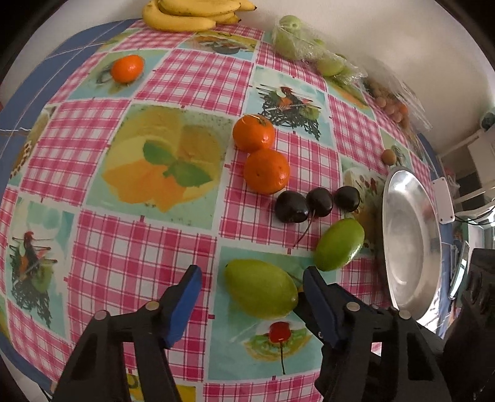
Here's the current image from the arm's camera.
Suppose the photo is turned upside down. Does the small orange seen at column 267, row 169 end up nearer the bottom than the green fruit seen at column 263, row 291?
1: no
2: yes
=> 2
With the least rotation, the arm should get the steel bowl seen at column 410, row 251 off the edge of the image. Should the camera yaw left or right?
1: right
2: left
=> 2
